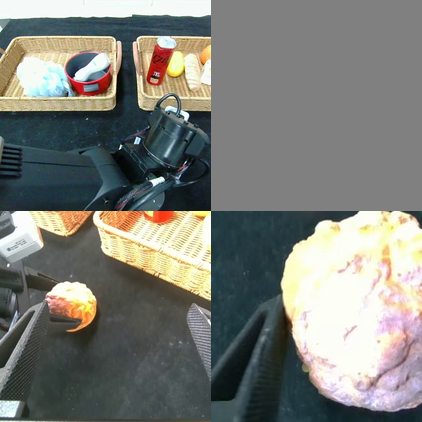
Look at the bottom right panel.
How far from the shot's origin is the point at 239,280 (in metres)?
0.150

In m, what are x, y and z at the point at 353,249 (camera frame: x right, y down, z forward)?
(0.012, -0.021, 0.095)

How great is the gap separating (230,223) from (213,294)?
35 millimetres

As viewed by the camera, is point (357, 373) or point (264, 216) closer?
point (357, 373)

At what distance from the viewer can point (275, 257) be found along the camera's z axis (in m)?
0.150

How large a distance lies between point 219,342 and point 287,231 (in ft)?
0.203

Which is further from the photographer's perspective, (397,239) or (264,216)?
(264,216)

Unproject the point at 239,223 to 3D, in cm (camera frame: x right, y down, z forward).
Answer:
(-3.6, -4.4, 15.1)

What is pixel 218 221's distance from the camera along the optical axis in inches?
5.94

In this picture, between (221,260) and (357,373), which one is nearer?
(357,373)

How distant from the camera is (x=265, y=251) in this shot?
150mm

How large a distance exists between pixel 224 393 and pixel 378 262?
0.187 ft

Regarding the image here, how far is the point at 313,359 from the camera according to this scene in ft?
0.328

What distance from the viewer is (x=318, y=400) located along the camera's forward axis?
14.8 centimetres

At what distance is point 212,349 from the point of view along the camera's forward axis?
0.488 ft

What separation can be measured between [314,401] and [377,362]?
0.069 meters

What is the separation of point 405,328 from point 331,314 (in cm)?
2.2

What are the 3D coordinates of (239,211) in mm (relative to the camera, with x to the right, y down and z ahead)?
(-37, -50, 151)

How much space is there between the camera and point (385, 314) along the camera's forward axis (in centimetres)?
8.5

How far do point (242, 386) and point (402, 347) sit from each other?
0.045 m

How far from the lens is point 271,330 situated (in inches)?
4.04
